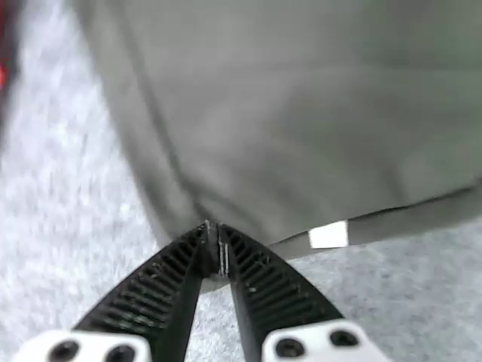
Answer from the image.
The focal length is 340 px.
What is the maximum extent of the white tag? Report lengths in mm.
17

